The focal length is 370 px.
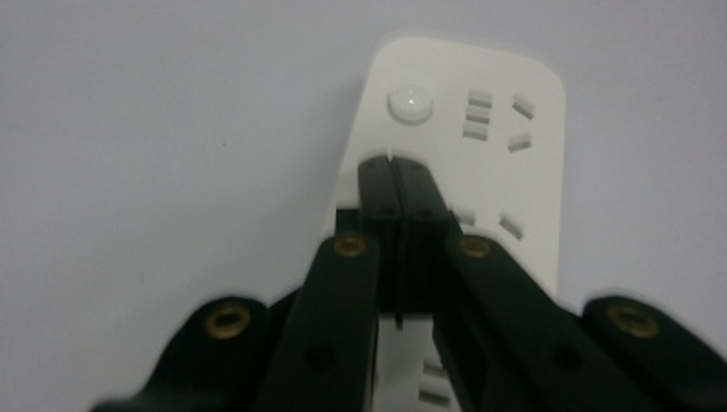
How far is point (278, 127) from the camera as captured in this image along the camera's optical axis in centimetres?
15.8

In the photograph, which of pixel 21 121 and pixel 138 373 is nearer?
pixel 138 373

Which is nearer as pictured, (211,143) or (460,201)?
(460,201)

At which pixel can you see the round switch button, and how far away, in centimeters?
(410,102), 12.6 centimeters

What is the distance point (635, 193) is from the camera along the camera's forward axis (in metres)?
0.146

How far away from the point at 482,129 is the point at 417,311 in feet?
0.222

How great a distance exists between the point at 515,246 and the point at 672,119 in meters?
0.114

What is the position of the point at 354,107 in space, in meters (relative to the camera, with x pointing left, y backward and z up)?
(0.004, -0.161, 0.043)

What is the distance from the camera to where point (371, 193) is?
9.1 cm

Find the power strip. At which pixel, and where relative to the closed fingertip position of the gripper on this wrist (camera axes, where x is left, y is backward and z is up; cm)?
[504,172], offset (-3.5, -0.6, 1.3)

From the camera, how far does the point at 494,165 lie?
0.118 metres

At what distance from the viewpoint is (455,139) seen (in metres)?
0.122

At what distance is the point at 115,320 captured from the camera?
5.07 inches

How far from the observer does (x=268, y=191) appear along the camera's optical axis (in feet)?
0.481

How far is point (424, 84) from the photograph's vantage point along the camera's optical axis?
13.0 cm

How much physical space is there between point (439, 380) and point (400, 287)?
0.024 m

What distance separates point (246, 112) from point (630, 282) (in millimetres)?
165

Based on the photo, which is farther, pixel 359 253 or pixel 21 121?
pixel 21 121

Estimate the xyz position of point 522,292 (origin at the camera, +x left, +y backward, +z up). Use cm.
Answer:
(-2.7, -6.4, -1.5)
